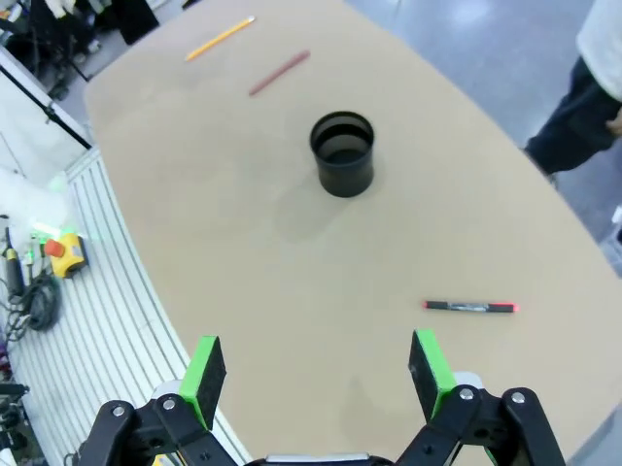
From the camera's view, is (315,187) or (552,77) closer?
(315,187)

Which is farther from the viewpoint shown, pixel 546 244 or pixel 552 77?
pixel 552 77

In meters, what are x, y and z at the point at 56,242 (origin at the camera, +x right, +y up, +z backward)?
(-0.572, -0.003, -0.648)

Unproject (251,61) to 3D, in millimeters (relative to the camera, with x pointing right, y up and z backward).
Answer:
(-116, 349, -618)

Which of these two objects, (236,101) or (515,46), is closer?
(236,101)

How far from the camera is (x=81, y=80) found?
210.7 cm

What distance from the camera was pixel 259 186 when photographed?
535 millimetres

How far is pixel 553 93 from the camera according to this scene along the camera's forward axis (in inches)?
58.77

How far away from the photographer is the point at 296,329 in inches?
18.33

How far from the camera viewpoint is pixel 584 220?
129.1 centimetres

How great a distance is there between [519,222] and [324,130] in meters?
0.313

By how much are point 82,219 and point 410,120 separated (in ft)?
2.562

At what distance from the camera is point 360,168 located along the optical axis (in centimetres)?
43.5

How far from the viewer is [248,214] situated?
0.525m

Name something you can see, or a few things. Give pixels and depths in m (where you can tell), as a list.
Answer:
- orange-yellow pen [221,38]: 0.655 m
- reddish-brown pen [279,73]: 0.596 m
- black mesh pen holder [342,153]

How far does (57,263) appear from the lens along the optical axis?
65.6 centimetres

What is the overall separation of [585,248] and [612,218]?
4.186 ft

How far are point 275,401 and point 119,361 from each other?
0.404 meters
